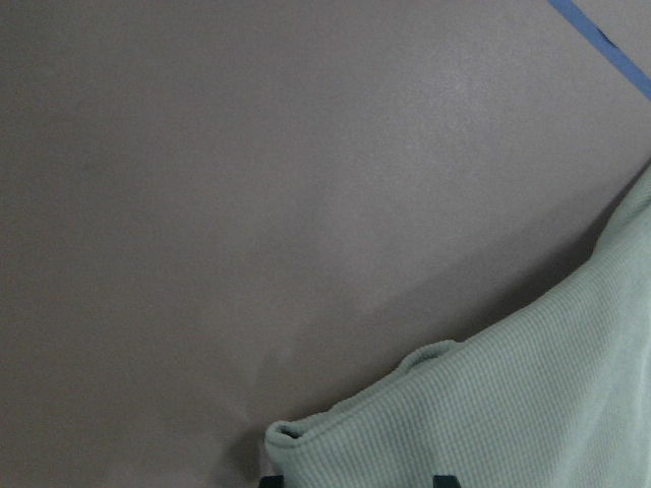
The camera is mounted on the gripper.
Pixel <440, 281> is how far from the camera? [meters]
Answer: 0.193 meters
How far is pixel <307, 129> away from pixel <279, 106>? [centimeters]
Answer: 1.3 centimeters
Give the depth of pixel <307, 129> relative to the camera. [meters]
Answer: 0.175 meters
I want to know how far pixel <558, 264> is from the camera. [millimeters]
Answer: 216 millimeters
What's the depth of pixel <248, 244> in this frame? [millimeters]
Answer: 165 millimeters
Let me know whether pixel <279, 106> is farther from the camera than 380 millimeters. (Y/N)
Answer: N
